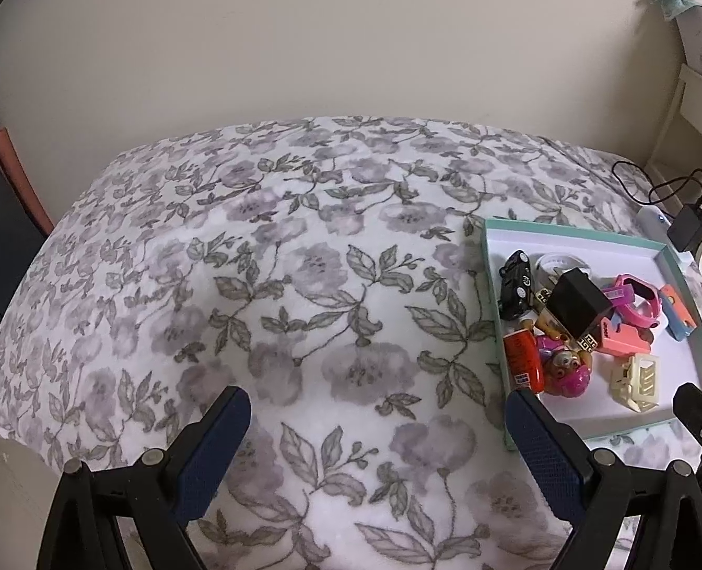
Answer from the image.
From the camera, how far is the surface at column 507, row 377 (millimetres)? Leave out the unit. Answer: 218
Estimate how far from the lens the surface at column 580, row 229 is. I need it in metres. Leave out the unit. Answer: 0.299
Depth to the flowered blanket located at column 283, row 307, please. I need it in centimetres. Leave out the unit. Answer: 30.9
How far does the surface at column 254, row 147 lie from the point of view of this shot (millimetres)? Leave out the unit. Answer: 520
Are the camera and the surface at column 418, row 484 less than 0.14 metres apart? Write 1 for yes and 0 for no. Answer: 0
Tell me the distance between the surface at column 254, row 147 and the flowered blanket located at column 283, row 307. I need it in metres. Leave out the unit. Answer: 0.358
